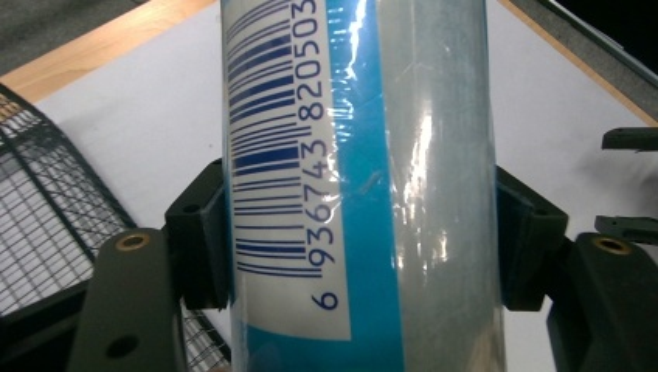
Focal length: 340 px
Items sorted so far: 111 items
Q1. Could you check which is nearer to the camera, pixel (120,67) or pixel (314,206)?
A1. pixel (314,206)

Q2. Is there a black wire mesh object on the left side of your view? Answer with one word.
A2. Yes

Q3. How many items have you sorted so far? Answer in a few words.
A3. 111 items

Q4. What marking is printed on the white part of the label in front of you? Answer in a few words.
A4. A blue barcode with digits

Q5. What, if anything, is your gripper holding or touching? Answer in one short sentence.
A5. My gripper is holding a cylindrical item with a blue and white label.

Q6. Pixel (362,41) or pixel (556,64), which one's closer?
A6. pixel (362,41)

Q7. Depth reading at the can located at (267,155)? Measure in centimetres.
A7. approximately 6.9cm

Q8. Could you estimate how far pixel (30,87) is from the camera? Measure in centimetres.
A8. approximately 30.3cm

